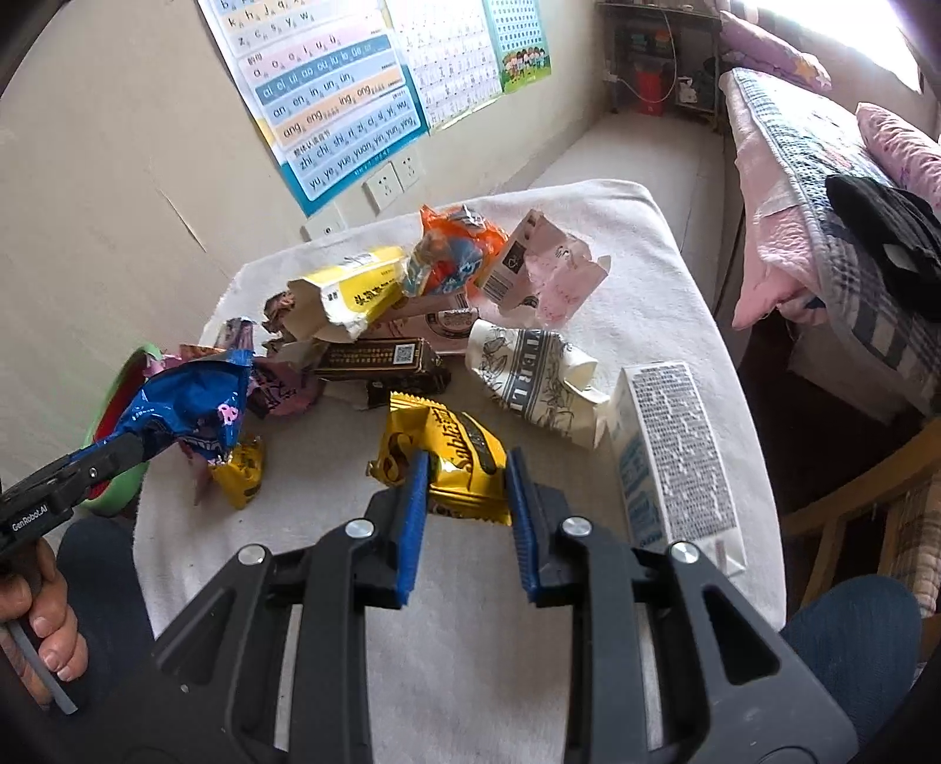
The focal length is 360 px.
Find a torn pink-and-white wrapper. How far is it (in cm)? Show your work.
Position in the image: (544, 274)
Endpoints: (500, 252), (576, 310)
Size in pixels = sqrt((576 - 500)**2 + (310 - 252)**2) = 96 px
Physical size ~ 6.7 cm
Distance = focal length * physical size / size in pixels = 360 * 6.7 / 96 = 25.1 cm
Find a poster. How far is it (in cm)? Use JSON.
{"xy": [324, 83], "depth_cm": 48.8}
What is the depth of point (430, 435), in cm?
11.5
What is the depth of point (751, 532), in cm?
14.2
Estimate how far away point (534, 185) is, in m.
1.208
